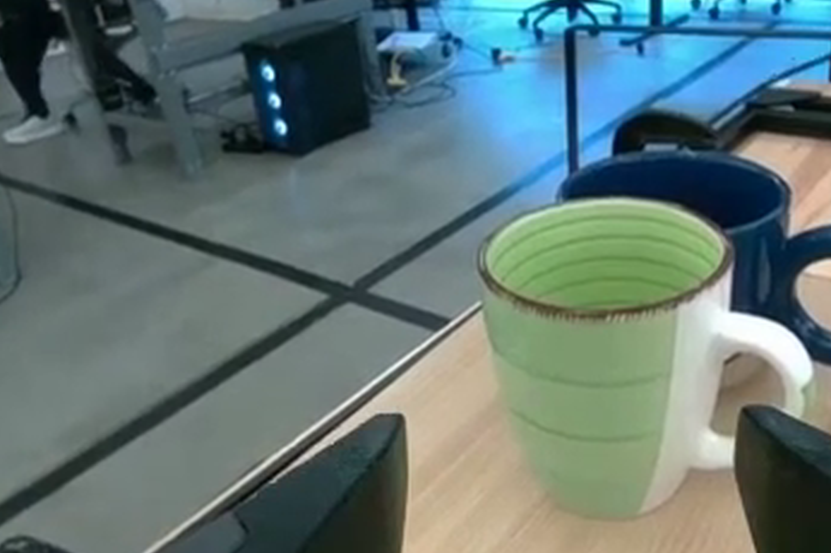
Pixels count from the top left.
(1) How far must the jaws travel forward to reach the level of the green mug?
(1) 24 centimeters
(2) 13 centimeters
(3) 7 centimeters
Solution: (2) 13 centimeters
(2) left or right to line up w/ the green mug?
(1) right
(2) left
Solution: (1) right
